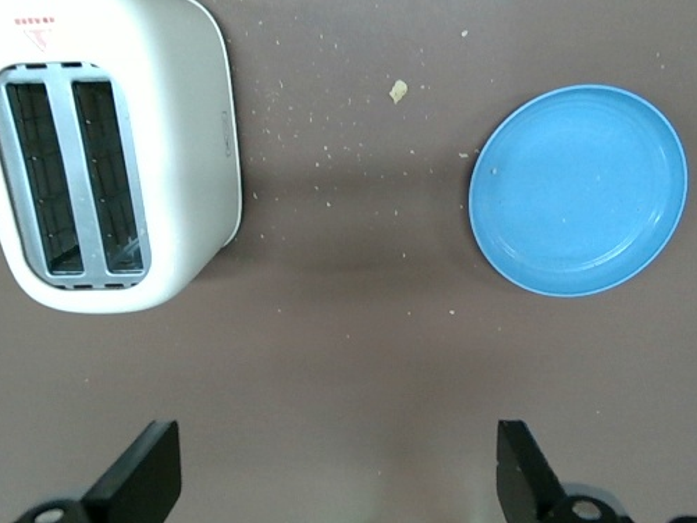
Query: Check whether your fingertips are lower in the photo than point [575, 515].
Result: Nope.
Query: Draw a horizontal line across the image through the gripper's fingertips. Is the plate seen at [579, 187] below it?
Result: Nope.
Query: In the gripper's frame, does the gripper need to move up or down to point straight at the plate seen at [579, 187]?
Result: Up.
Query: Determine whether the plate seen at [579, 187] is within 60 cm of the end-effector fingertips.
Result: Yep.
